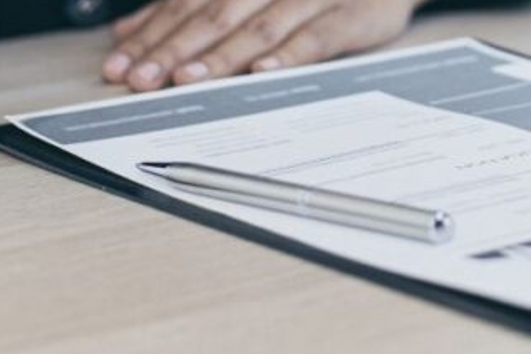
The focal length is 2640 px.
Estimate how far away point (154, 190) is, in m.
0.947
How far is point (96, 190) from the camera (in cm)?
96.1
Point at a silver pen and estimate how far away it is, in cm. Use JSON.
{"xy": [305, 200], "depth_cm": 90.7}
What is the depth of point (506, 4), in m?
1.324
